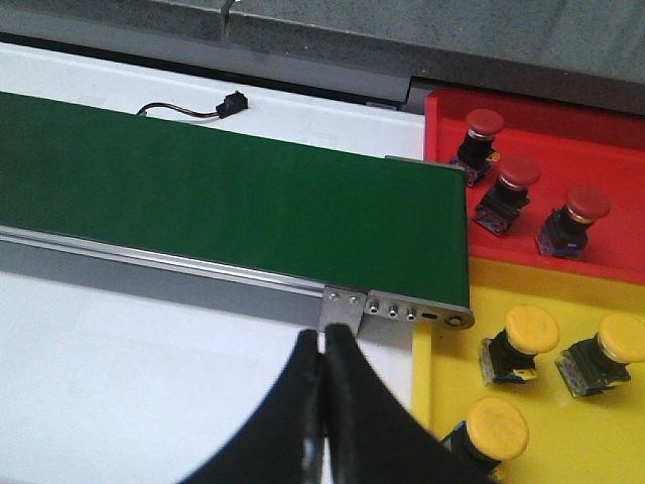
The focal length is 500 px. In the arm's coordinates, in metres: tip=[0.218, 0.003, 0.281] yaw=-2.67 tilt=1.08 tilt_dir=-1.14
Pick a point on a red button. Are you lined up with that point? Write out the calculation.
Red button: at (485, 121)
Where the gripper would land if it went straight down: below the picture
Gap right in the picture: about 0.175 m
Gap up in the picture: about 0.356 m
Picture right, in the arm's axes = (cos(yaw), sin(yaw)) = (cos(-2.67), sin(-2.67)) = (-0.891, -0.454)
Picture up, in the arm's axes = (-sin(yaw), cos(yaw)) = (0.454, -0.891)
Move = gap right * picture right + gap up * picture up = 0.175 * (-0.891, -0.454) + 0.356 * (0.454, -0.891) = (0.006, -0.397) m
Goal = tip + move = (0.218, 0.003) + (0.006, -0.397) = (0.224, -0.394) m
Distance to move = sqrt(0.006^2 + (-0.397)^2) = 0.397 m
Lined up (within 0.02 m)? 0.397 >= 0.02, so no
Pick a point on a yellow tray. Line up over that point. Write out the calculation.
Yellow tray: at (588, 439)
Where the gripper would land if it went straight down: below the picture
Gap right in the picture: about 0.220 m
Gap up in the picture: about 0.079 m
Picture right, in the arm's axes = (cos(yaw), sin(yaw)) = (cos(-2.67), sin(-2.67)) = (-0.891, -0.454)
Picture up, in the arm's axes = (-sin(yaw), cos(yaw)) = (0.454, -0.891)
Move = gap right * picture right + gap up * picture up = 0.220 * (-0.891, -0.454) + 0.079 * (0.454, -0.891) = (-0.160, -0.170) m
Goal = tip + move = (0.218, 0.003) + (-0.160, -0.170) = (0.058, -0.167) m
Distance to move = sqrt((-0.160)^2 + (-0.170)^2) = 0.233 m
Lined up before the move (within 0.02 m)? 0.233 >= 0.02, so no
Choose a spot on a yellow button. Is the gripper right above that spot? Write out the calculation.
Yellow button: at (496, 426)
Where the gripper would land if it went straight down: below the picture
Gap right in the picture: about 0.118 m
Gap up in the picture: about 0.060 m
Picture right, in the arm's axes = (cos(yaw), sin(yaw)) = (cos(-2.67), sin(-2.67)) = (-0.891, -0.454)
Picture up, in the arm's axes = (-sin(yaw), cos(yaw)) = (0.454, -0.891)
Move = gap right * picture right + gap up * picture up = 0.118 * (-0.891, -0.454) + 0.060 * (0.454, -0.891) = (-0.078, -0.107) m
Goal = tip + move = (0.218, 0.003) + (-0.078, -0.107) = (0.140, -0.104) m
Distance to move = sqrt((-0.078)^2 + (-0.107)^2) = 0.132 m
Lined up (within 0.02 m)? 0.132 >= 0.02, so no
